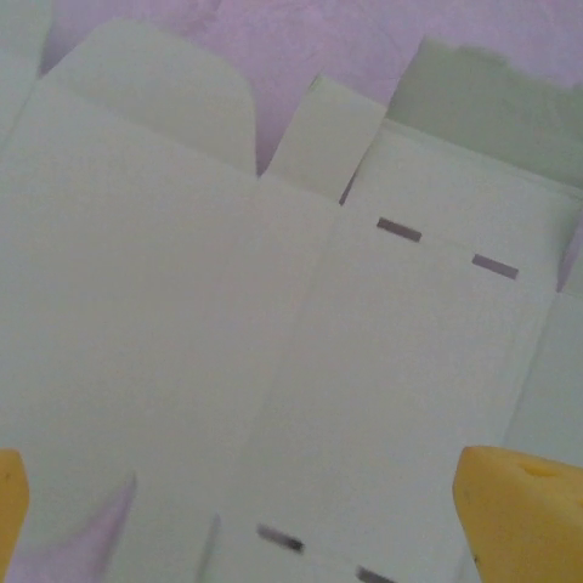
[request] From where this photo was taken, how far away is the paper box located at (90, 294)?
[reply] 209 millimeters
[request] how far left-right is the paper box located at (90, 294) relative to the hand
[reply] 64 millimeters left
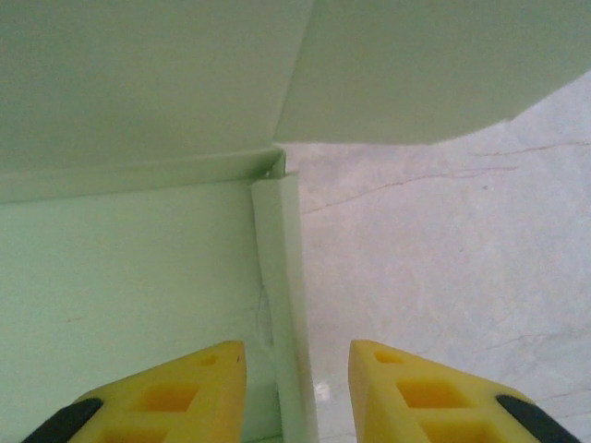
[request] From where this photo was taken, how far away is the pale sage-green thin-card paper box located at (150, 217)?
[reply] 120 millimeters
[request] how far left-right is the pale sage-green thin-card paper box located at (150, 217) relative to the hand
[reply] 48 millimeters left
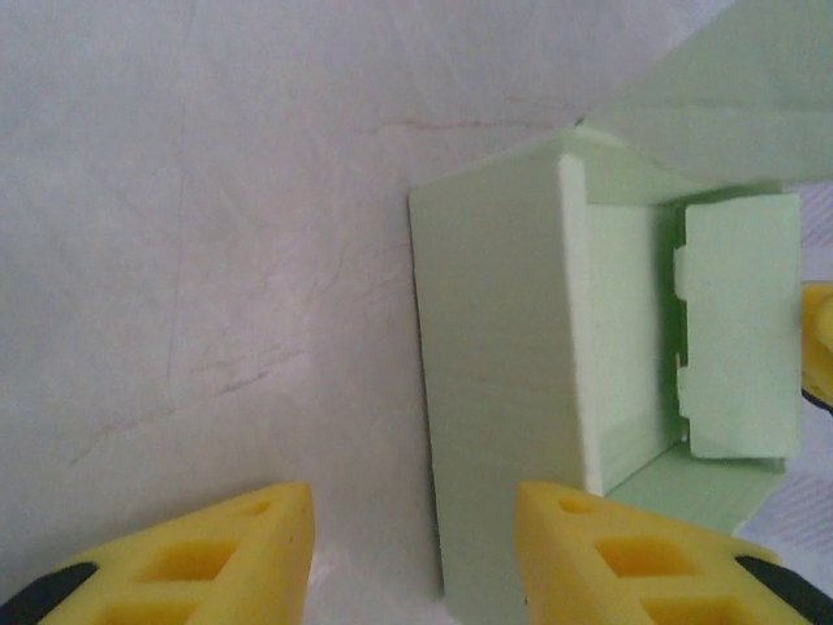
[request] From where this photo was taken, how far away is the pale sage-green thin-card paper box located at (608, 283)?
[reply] 175 millimeters
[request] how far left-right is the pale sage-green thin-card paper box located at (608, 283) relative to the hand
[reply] 68 millimeters right
